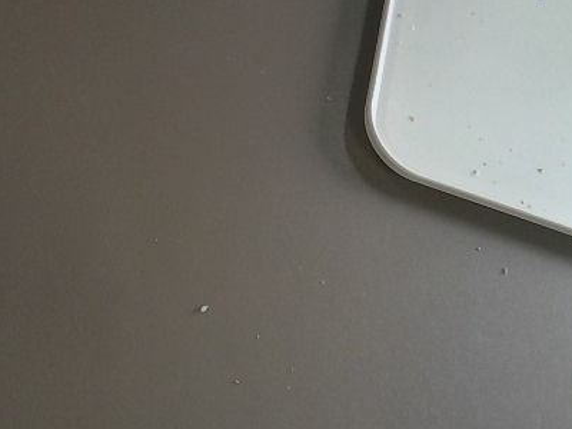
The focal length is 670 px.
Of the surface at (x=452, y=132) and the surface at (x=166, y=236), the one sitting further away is the surface at (x=452, y=132).
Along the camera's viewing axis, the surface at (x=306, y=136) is 13.7 inches out.
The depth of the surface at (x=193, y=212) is 12.4 inches.
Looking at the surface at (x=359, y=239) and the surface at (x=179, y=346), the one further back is the surface at (x=359, y=239).
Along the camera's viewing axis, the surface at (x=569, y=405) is 13.8 inches out.
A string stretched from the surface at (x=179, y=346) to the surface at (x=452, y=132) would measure 7.7 inches.
